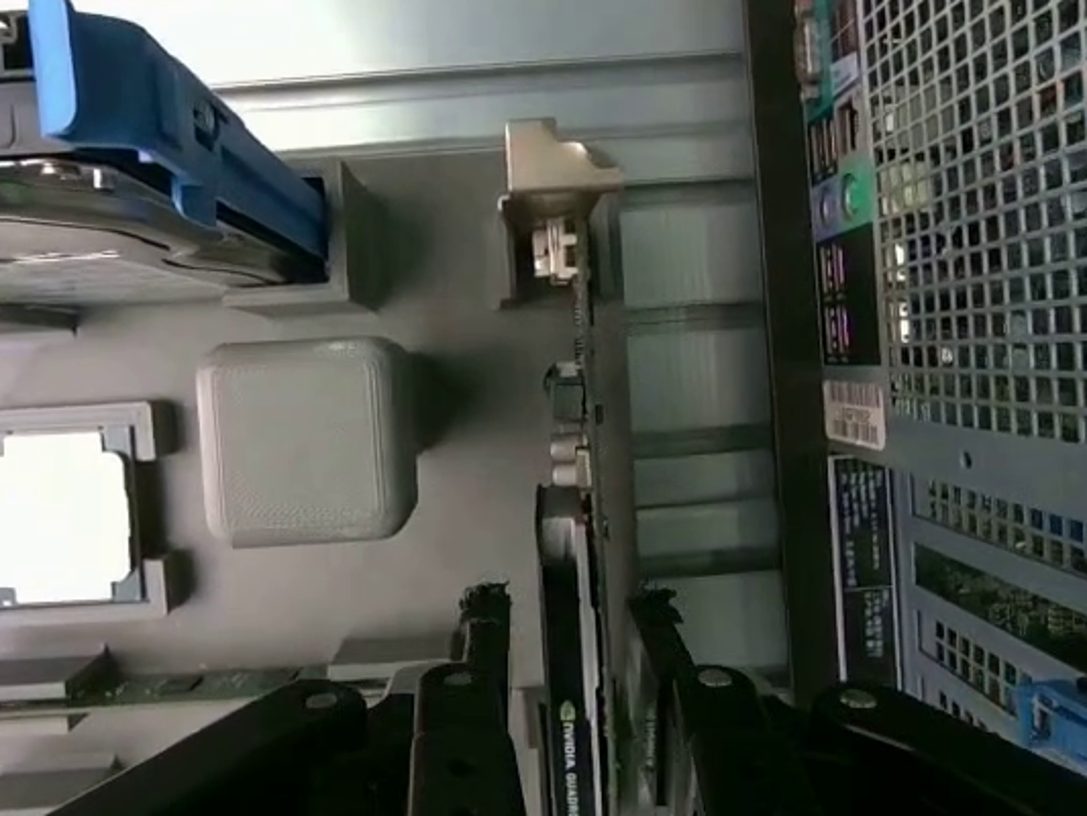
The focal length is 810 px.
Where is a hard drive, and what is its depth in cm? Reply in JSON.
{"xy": [58, 231], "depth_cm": 12.4}
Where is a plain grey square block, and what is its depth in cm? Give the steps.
Position in the image: (306, 441)
Endpoints: (200, 448), (412, 436)
Apparent span = sqrt((412 - 200)^2 + (448 - 436)^2) = 212 px
Physical span ≈ 2.9 cm
Depth = focal length * physical span / apparent span = 810 * 2.9 / 212 = 11.1 cm
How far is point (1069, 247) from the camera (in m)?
0.132
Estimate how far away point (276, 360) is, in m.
0.109
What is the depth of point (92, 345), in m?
0.246
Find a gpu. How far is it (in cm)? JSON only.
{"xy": [582, 413], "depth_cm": 17.8}
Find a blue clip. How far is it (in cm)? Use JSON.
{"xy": [182, 111], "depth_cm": 11.2}
